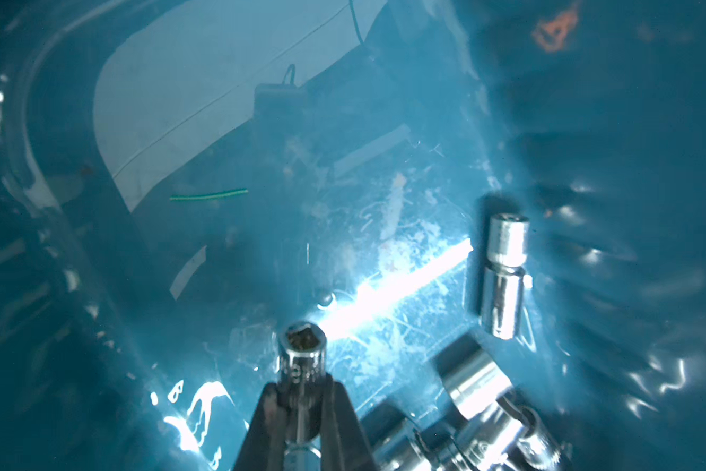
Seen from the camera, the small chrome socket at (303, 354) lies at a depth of 8.5 centimeters.
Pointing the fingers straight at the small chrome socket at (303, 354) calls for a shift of 0.0 centimeters right and 1.8 centimeters up.
